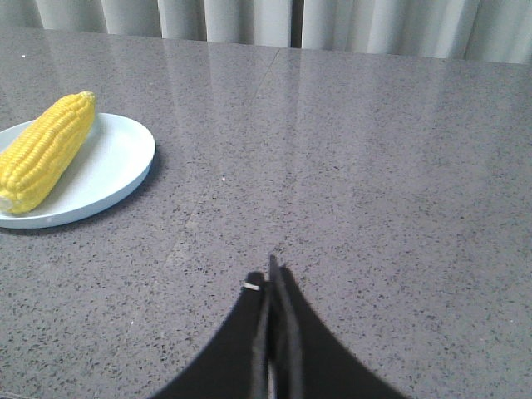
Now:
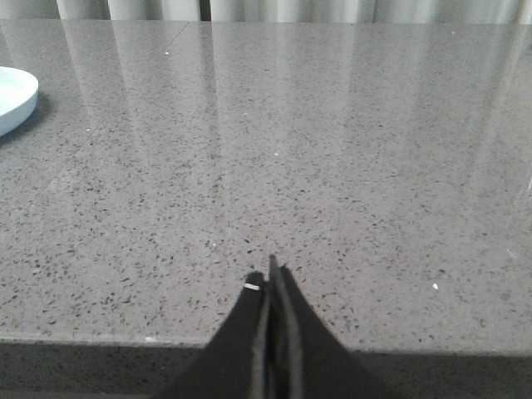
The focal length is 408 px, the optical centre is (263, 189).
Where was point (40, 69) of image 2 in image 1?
[149, 109]
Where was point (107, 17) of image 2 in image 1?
[204, 38]
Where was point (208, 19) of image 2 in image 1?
[298, 45]
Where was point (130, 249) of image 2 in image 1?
hidden
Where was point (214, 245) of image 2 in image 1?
hidden
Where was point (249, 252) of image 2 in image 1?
hidden
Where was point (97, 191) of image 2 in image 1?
[205, 272]
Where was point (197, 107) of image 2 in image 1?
[287, 173]
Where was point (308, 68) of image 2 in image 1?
[394, 126]
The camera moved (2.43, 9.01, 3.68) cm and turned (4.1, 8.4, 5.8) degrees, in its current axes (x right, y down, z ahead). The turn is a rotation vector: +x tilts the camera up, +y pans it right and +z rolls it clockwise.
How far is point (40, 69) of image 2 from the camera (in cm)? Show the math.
In image 1: (149, 109)
Lens distortion: small
Without the rotation = (149, 109) rotated by (-4.1, -8.4, -5.8) degrees = (76, 151)
Shift in y = 151 - 69 = 82 px
Pixels from centre = 151 - 189 = -38 px
Depth = (focal length · move down - pixels from centre · move ahead) / shift = (408 · 9.01 - (-38) · 3.68) / 82 = (3676.08 - (-139.84)) / 82 = 3815.92 / 82 = 46.5 cm
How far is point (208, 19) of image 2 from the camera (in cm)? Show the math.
In image 1: (298, 45)
Lens distortion: small
Without the rotation = (298, 45) rotated by (-4.1, -8.4, -5.8) degrees = (225, 77)
Shift in y = 77 - 19 = 58 px
Pixels from centre = 77 - 189 = -112 px
Depth = (focal length · move down - pixels from centre · move ahead) / shift = (408 · 9.01 - (-112) · 3.68) / 58 = (3676.08 - (-412.16)) / 58 = 4088.24 / 58 = 70.5 cm
